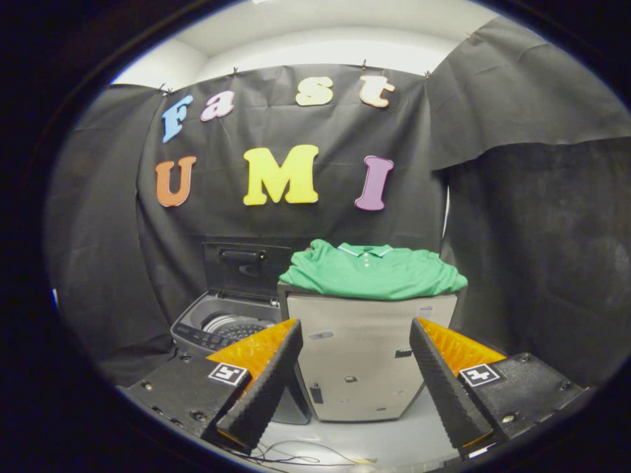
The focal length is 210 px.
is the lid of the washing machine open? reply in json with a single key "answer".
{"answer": "yes"}
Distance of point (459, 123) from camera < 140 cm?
yes
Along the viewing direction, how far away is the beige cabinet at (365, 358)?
41.1 cm
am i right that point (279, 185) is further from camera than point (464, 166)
yes
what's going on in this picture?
a gripper with two dark jaws faces a green collared shirt lying on a pale box-like stand, next to an open top-loading washing machine, with black curtains and colourful letters behind.
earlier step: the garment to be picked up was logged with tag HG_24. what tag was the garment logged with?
it was HG_24
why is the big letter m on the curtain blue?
the letter m is actually yellow, not blue.
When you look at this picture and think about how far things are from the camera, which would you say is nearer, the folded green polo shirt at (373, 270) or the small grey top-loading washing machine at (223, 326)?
the folded green polo shirt
